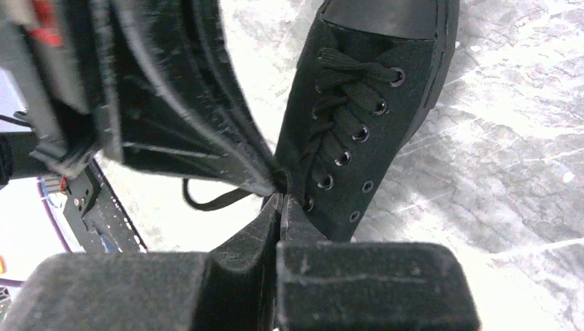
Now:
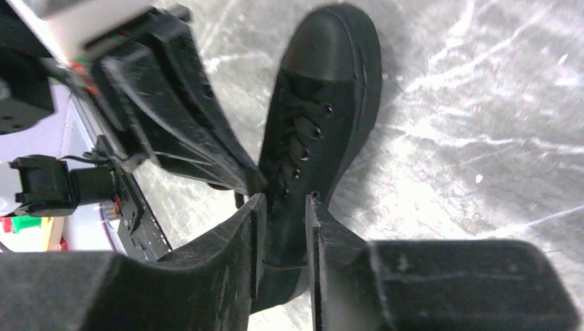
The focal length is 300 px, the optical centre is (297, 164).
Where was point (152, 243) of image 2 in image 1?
[112, 227]
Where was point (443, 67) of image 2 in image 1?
[540, 38]
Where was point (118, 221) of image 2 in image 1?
[63, 199]
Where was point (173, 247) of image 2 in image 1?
[142, 234]
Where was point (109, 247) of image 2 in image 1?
[53, 230]
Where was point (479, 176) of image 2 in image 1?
[569, 175]
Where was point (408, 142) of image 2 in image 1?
[478, 128]
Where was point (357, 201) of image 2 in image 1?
[400, 193]
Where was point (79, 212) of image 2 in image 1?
[7, 185]
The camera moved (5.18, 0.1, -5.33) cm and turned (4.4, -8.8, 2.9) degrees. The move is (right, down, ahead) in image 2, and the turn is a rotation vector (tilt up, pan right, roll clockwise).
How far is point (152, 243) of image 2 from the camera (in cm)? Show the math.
Same point in image 1: (112, 227)
Lens distortion: small
Without the rotation = (112, 227) rotated by (-4.4, 8.8, -2.9) degrees = (171, 253)
Disparity in x = 171 - 152 = 19 px
Pixels from centre = 171 - 297 = -126 px
Depth = (focal length * move right - pixels from centre * move ahead) / disparity = (300 * 5.18 - (-126) * (-5.33)) / 19 = (1554 - 671.58) / 19 = 882.42 / 19 = 46.4 cm
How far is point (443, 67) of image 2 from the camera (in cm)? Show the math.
Same point in image 1: (540, 38)
Lens distortion: small
Without the rotation = (540, 38) rotated by (-4.4, 8.8, -2.9) degrees = (610, 33)
Disparity in x = 610 - 443 = 167 px
Pixels from centre = 610 - 297 = 313 px
Depth = (focal length * move right - pixels from centre * move ahead) / disparity = (300 * 5.18 - 313 * (-5.33)) / 167 = (1554 - (-1668.29)) / 167 = 3222.29 / 167 = 19.3 cm
